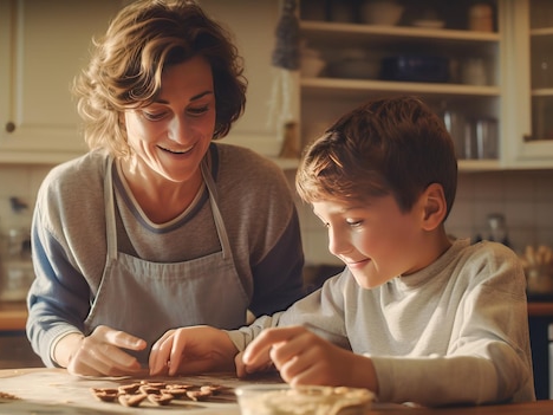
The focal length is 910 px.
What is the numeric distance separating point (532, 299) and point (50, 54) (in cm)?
192

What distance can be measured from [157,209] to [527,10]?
7.70ft

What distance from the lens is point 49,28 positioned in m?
3.10

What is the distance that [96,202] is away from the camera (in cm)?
174

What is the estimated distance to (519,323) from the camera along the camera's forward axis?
124cm

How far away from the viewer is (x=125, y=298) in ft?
5.65

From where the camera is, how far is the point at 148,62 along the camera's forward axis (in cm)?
161

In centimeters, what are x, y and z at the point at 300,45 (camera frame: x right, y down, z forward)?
(9, -62, 350)

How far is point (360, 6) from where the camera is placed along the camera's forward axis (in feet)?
12.0

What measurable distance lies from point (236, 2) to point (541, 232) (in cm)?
172

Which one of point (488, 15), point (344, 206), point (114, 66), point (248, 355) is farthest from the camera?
point (488, 15)

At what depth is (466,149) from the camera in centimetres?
366

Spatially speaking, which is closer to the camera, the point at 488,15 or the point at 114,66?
the point at 114,66

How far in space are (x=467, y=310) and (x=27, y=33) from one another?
2242 mm

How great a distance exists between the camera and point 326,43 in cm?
373

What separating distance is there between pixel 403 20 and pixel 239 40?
3.04 ft

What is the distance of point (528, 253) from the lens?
364 cm

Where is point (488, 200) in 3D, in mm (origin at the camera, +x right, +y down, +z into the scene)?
(919, -31, 3975)

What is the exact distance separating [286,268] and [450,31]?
2.10 meters

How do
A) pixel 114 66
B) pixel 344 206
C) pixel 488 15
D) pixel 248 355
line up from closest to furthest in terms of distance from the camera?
pixel 248 355 < pixel 344 206 < pixel 114 66 < pixel 488 15

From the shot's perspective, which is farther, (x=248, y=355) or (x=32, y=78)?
(x=32, y=78)

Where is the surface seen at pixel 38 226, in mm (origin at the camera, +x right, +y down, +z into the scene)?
(-465, 37, 1764)

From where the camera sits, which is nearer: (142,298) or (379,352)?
(379,352)
